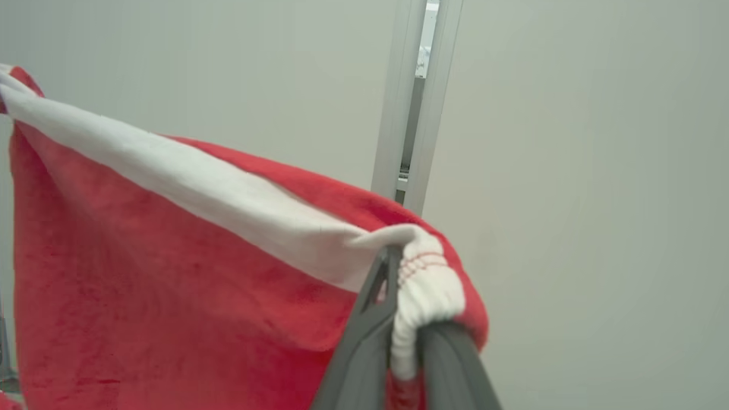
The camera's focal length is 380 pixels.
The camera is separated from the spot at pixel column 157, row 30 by 69 centimeters.
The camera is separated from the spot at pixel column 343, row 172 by 59 centimeters.
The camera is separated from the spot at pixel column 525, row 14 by 48 centimeters.
